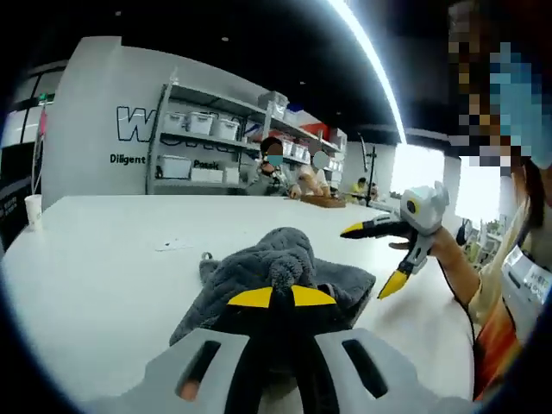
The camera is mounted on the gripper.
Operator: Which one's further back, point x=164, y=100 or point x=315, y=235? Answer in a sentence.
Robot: Of point x=164, y=100 and point x=315, y=235, the more distant from the viewpoint is point x=164, y=100.
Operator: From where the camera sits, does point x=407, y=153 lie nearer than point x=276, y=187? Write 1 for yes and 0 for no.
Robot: 0
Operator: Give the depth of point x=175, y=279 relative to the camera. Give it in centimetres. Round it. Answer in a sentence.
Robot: The estimated depth of point x=175, y=279 from the camera is 23 centimetres.
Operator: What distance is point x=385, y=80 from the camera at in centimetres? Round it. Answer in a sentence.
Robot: In camera coordinates, point x=385, y=80 has a depth of 185 centimetres.
